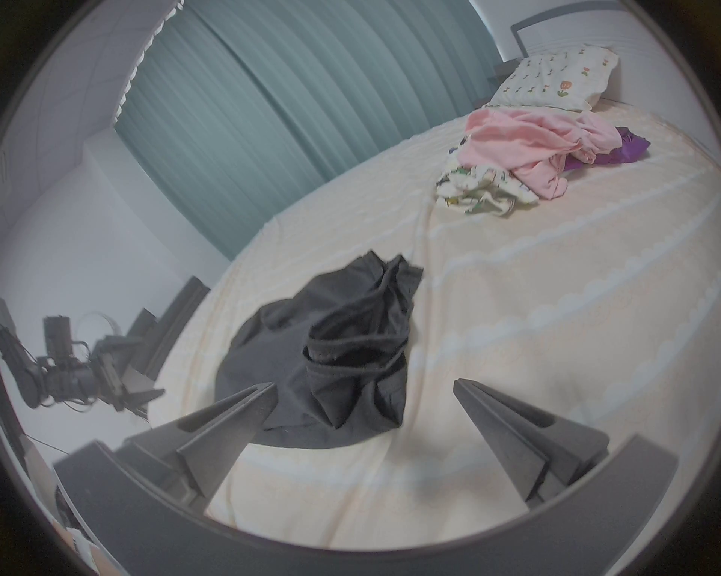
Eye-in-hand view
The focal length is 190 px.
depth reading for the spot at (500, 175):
7.3 inches
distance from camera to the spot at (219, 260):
82.6 inches
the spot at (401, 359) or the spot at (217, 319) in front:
the spot at (401, 359)
